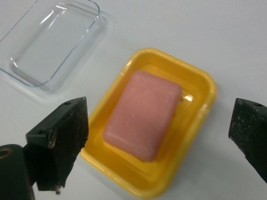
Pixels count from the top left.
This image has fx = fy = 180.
Need the farther of the pink soap located at column 144, row 113 and the point at column 115, row 52 from the camera. Reply in plain English.
Farther: the point at column 115, row 52
From the camera, how far is the point at column 213, row 18? Reply in plain English.
Approximately 233 mm.
Range to the point at column 109, row 131? Reply in plain English.
Somewhere near 162 mm.
Please verify whether the lens is less than 410 mm from the point at column 253, row 72. Answer yes or no.
yes
